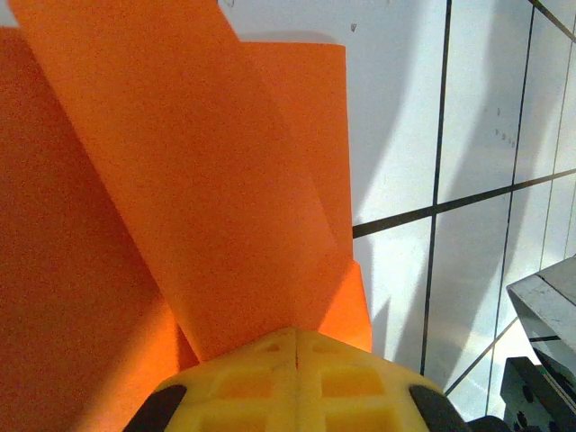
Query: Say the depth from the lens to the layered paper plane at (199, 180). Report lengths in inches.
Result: about 2.6 in
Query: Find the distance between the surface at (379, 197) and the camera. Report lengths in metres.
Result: about 0.115 m
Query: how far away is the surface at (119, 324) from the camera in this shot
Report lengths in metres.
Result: about 0.063 m
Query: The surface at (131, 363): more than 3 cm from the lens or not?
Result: yes
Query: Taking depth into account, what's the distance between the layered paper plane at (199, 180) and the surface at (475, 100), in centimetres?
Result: about 14.0 cm
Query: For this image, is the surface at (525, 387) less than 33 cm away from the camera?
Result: yes
